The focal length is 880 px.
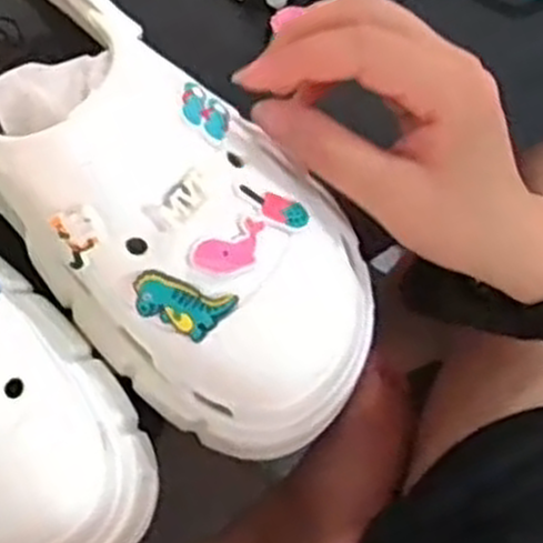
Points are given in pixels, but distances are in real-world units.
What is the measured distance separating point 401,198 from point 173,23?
0.170 m

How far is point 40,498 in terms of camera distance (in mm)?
305

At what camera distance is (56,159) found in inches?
11.60

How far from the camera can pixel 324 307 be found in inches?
12.87

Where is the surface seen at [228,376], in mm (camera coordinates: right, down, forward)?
(-16, 37, 318)

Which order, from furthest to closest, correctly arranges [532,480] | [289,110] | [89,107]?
1. [532,480]
2. [289,110]
3. [89,107]

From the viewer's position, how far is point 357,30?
31.1cm

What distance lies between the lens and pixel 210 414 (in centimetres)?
33.3

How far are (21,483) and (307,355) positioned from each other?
11.0 centimetres

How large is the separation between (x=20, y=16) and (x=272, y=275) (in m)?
0.164

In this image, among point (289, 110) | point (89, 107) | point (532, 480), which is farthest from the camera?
point (532, 480)

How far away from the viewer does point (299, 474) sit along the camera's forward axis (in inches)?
26.69

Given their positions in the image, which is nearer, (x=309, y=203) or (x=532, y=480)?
(x=309, y=203)

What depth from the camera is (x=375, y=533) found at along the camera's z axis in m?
0.668

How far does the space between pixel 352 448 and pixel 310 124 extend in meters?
0.414

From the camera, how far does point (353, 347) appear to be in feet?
1.107

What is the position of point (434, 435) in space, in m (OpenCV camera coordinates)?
(0.121, 0.122, 0.679)

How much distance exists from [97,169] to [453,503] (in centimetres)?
45.7

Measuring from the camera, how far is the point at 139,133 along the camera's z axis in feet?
0.989

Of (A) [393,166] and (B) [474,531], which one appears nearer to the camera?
(A) [393,166]

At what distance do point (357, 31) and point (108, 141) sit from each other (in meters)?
0.096

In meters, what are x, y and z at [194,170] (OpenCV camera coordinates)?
(-0.027, -0.036, 0.310)
